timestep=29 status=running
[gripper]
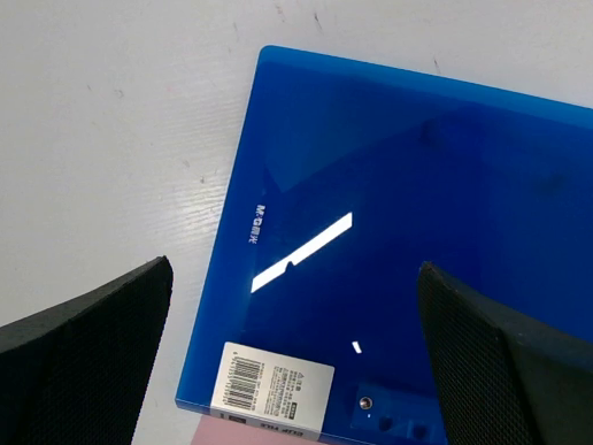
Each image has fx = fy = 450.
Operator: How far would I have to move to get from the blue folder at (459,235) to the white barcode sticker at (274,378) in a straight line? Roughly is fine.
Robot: Around 15 centimetres.
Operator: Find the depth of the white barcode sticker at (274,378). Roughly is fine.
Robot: I'd estimate 28 centimetres.
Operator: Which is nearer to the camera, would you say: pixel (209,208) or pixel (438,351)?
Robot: That's pixel (438,351).
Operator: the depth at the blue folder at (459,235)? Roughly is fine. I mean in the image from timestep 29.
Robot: About 29 centimetres.
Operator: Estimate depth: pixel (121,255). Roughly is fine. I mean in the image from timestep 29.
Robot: That's 30 centimetres.
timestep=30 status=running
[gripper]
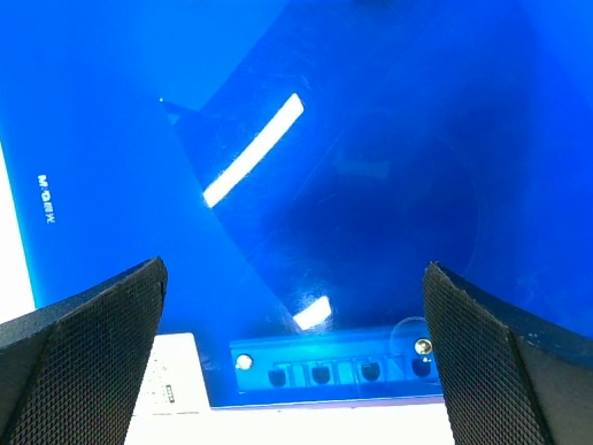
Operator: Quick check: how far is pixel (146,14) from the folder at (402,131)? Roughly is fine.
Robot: ~13 centimetres
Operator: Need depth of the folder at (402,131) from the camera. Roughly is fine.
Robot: Somewhere near 19 centimetres.
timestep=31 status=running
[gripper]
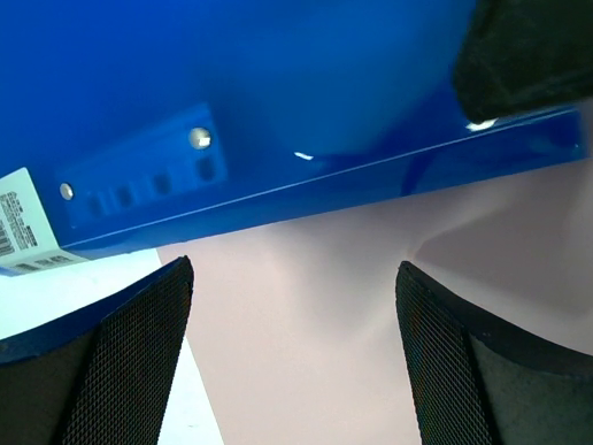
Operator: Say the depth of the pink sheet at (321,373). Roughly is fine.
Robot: The camera is 20 centimetres from the pink sheet at (321,373).
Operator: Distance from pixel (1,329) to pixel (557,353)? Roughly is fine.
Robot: It's about 38 centimetres.
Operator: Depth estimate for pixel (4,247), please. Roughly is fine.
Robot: I'd say 25 centimetres.
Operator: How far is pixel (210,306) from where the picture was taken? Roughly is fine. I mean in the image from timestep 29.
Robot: Close to 29 centimetres.
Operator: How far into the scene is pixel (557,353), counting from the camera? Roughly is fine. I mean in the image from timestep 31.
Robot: Depth: 7 centimetres.
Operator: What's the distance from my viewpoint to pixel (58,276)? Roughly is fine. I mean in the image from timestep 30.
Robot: The depth is 24 centimetres.
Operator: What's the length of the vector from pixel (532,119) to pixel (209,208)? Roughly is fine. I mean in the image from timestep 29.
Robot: I get 22 centimetres.
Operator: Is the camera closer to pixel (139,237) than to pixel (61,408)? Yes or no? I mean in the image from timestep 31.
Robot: no
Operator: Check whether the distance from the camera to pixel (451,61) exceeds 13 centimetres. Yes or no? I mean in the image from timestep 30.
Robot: yes
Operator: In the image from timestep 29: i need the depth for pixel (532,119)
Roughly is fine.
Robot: Approximately 29 centimetres.
